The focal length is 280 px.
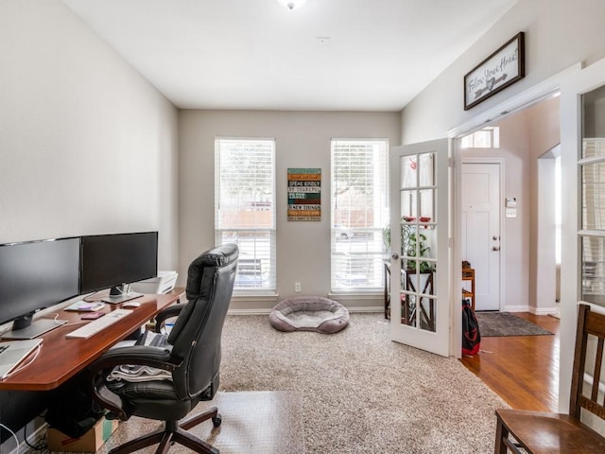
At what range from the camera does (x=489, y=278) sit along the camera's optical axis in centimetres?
405

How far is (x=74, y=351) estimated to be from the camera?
131cm

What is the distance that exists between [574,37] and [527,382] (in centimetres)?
246

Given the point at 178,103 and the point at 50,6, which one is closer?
the point at 50,6

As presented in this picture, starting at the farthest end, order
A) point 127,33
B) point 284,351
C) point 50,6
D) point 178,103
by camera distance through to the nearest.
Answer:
1. point 178,103
2. point 284,351
3. point 127,33
4. point 50,6

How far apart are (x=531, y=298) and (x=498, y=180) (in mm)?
1730

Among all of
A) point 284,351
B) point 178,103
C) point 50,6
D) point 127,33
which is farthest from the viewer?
point 178,103

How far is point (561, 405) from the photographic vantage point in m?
1.59

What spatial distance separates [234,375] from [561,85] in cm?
298

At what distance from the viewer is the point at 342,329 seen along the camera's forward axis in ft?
10.8

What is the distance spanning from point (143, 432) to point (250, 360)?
1.01 meters

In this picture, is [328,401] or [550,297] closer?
[328,401]

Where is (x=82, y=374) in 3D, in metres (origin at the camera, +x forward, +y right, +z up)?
(1.60, -1.25, -0.84)

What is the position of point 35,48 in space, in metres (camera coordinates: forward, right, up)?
(1.68, -1.59, 1.06)

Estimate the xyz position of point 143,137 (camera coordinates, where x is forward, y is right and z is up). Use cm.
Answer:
(294, -166, 93)

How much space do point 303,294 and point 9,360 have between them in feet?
9.96

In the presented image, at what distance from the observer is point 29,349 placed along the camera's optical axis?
4.22 feet

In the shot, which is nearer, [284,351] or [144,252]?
[144,252]

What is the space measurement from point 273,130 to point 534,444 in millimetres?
3747

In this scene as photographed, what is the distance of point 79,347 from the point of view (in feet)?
4.44

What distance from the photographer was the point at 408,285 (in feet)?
9.71

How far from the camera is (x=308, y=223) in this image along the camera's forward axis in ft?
12.8

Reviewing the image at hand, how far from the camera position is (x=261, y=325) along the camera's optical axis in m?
3.49
